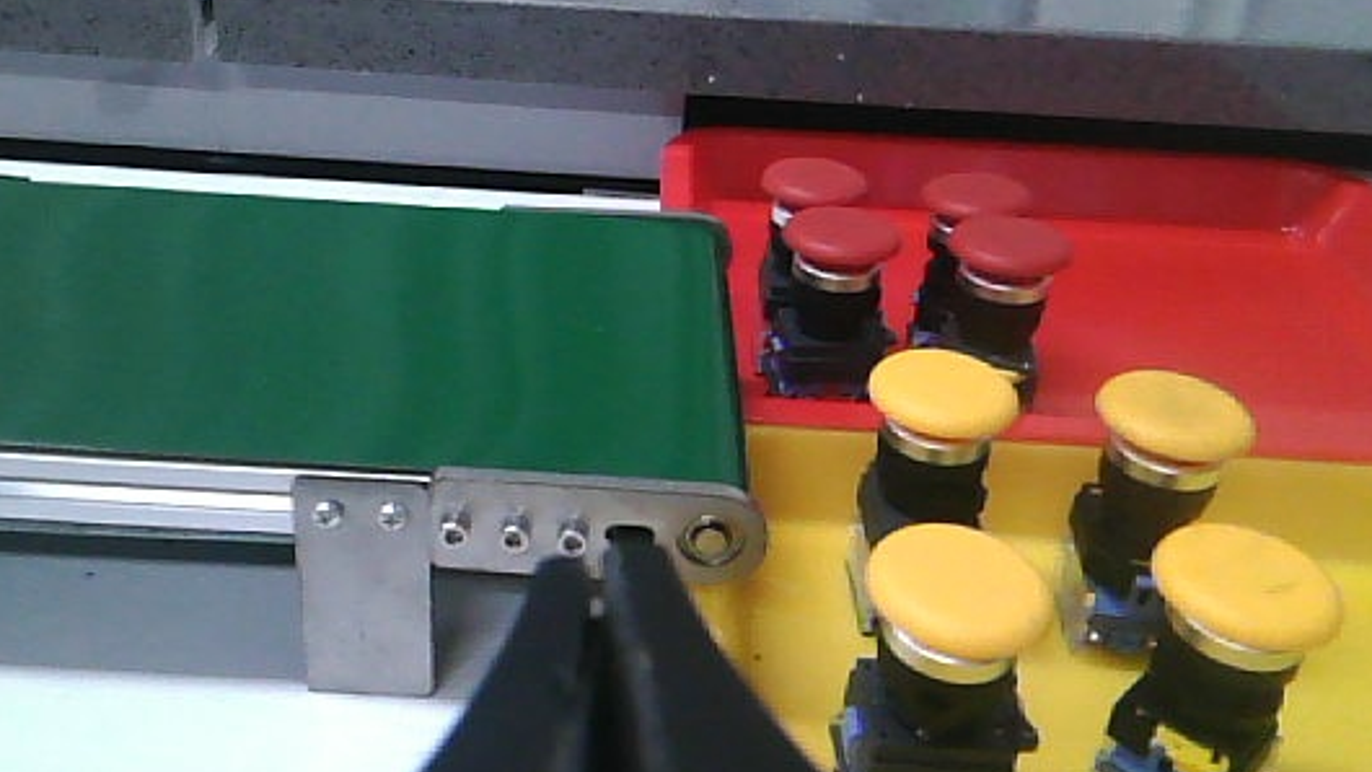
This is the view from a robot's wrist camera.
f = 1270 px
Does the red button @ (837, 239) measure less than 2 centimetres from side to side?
no
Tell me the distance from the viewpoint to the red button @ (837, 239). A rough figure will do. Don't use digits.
forty-one centimetres
